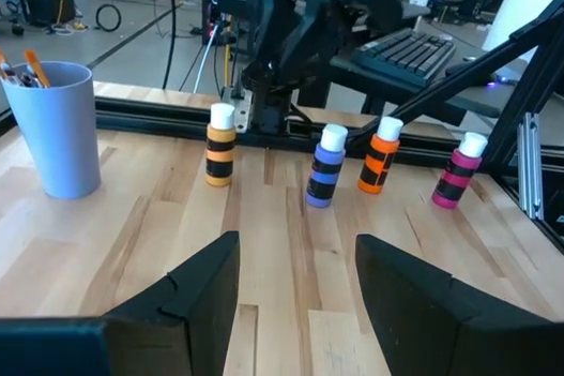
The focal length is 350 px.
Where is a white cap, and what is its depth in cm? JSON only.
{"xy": [334, 134], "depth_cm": 37.7}
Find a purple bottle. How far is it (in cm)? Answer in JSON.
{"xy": [330, 154], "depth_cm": 38.7}
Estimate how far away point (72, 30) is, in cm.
368.9
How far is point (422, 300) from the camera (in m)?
0.07
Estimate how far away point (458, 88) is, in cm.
47.6
